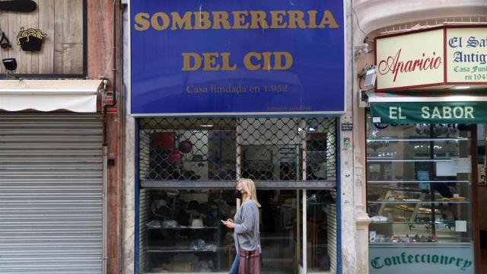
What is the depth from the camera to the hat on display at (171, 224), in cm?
683.6
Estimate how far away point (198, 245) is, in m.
6.840
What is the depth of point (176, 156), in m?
6.727
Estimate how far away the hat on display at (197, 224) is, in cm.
684.8
